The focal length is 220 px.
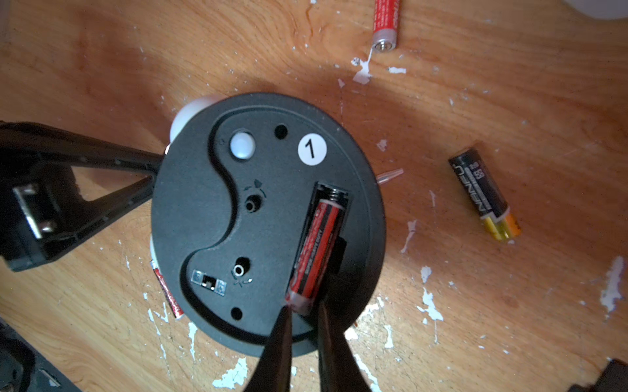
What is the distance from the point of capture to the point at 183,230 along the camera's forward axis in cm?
10.9

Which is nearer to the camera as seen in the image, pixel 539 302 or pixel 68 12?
pixel 539 302

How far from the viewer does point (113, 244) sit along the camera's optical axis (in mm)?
196

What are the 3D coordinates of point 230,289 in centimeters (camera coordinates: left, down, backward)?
(3.7, 4.5, -10.7)

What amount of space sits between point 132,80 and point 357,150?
0.200m

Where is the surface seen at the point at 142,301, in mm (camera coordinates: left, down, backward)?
(144, 90, -192)

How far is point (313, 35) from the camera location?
0.146m

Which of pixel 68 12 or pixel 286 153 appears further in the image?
pixel 68 12

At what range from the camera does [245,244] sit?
0.105m

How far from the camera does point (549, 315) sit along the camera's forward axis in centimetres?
12.5

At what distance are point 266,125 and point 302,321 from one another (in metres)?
0.085

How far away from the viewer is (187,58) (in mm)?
169

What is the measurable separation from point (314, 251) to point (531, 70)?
0.494 ft

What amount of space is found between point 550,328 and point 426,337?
6.6cm

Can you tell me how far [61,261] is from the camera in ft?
0.694

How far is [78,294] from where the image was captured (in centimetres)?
20.9

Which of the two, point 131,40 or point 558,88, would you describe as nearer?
point 558,88
